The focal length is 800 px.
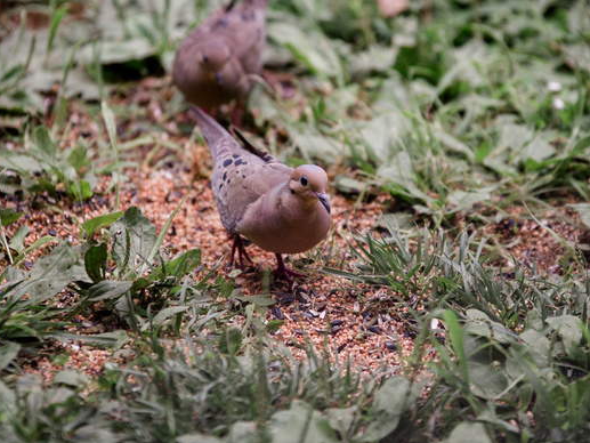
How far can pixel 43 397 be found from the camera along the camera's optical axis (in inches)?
97.4

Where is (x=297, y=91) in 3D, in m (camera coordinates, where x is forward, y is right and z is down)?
(4.45, 0.01, -0.72)

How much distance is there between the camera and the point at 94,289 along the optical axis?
2849mm

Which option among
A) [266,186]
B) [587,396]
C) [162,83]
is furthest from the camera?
[162,83]

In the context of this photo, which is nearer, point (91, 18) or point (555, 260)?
point (555, 260)

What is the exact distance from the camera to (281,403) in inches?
102

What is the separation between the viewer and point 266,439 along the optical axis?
231cm

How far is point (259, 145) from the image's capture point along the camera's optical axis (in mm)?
4078

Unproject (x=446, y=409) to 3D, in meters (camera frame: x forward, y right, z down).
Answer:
(2.59, 0.49, 0.61)

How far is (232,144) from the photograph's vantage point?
11.4ft

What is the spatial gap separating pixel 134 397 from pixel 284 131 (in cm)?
197

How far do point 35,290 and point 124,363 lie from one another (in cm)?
43

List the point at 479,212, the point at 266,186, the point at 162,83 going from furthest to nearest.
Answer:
the point at 162,83 > the point at 479,212 > the point at 266,186

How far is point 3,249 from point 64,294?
35 cm

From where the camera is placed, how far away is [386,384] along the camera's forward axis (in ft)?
8.52

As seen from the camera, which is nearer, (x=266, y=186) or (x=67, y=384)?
(x=67, y=384)

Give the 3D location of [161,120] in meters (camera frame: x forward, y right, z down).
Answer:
(4.27, -0.71, -0.54)

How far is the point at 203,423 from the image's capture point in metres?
2.48

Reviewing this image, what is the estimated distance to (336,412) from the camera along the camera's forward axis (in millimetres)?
2546

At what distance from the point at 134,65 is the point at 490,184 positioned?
208cm

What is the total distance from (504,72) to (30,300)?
2.91 metres

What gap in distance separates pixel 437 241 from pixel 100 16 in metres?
2.60

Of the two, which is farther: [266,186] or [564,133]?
[564,133]
